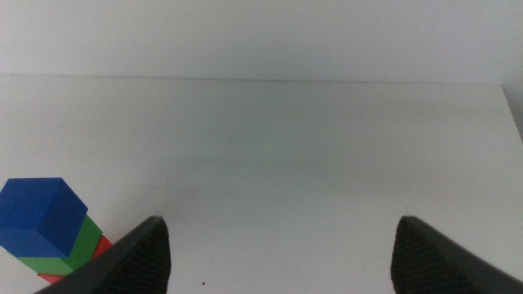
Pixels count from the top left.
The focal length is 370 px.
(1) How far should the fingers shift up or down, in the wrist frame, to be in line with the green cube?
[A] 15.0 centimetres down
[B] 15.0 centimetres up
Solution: A
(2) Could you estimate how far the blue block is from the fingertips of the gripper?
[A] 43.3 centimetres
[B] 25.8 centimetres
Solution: B
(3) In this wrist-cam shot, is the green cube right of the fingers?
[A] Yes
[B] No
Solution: B
